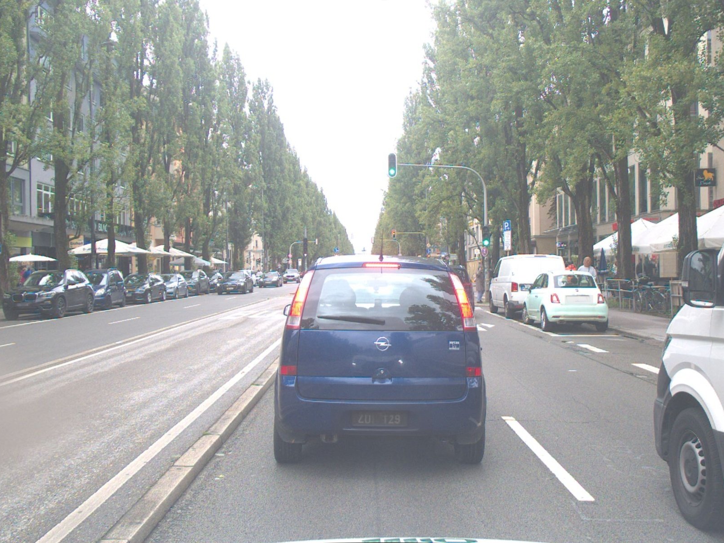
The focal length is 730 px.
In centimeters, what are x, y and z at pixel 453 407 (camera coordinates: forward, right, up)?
(532, 66, -94)

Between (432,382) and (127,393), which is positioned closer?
(432,382)

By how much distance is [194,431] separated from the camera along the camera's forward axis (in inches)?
260

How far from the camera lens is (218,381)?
9.27 metres

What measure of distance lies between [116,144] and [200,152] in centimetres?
2146

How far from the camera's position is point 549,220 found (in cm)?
7174

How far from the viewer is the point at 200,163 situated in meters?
70.2

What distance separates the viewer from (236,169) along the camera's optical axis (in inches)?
3010

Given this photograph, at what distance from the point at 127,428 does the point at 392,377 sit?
8.89 feet

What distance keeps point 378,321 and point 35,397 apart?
15.8 feet

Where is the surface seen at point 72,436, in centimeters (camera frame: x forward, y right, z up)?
(622, -243, -132)

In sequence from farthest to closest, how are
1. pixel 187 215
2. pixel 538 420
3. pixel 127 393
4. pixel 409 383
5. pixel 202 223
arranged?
pixel 202 223 → pixel 187 215 → pixel 127 393 → pixel 538 420 → pixel 409 383

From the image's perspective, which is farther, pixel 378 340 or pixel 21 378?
pixel 21 378

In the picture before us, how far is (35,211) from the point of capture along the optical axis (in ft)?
161

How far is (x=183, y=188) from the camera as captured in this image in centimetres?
6182

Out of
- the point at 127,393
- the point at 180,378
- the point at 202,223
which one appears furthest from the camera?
the point at 202,223

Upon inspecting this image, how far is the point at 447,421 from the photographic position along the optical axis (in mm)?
5323

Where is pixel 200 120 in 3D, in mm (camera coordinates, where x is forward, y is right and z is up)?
(62557, -13738, 12280)

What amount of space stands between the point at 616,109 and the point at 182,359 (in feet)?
53.7

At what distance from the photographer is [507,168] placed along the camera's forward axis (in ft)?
147

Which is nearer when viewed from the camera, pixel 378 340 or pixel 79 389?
pixel 378 340

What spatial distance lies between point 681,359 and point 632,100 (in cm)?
1565

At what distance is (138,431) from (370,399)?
239 centimetres
